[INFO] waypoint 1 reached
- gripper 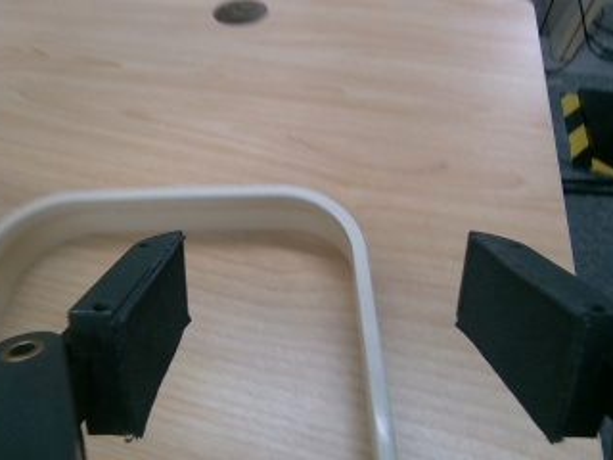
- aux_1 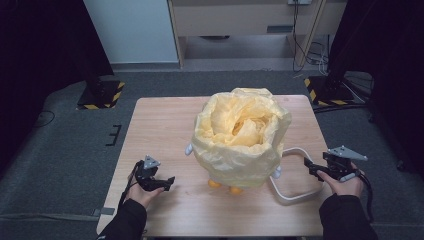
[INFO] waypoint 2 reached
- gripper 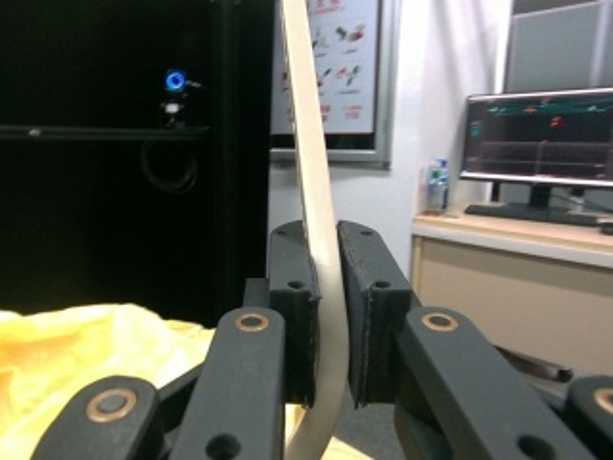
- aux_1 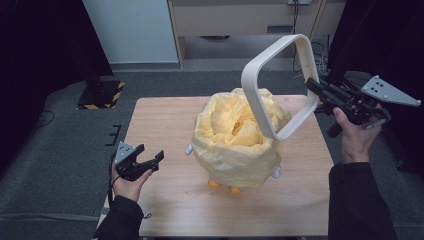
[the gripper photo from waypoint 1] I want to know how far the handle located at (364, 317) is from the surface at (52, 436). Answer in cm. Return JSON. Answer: {"estimate_cm": 14}
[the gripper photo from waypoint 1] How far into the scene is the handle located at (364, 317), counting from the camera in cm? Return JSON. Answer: {"estimate_cm": 17}
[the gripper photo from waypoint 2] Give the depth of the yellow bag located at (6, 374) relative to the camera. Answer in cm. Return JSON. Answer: {"estimate_cm": 26}
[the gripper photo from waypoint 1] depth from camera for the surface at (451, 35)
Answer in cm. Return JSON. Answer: {"estimate_cm": 34}
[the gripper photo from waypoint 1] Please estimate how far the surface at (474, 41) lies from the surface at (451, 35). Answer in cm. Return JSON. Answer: {"estimate_cm": 2}
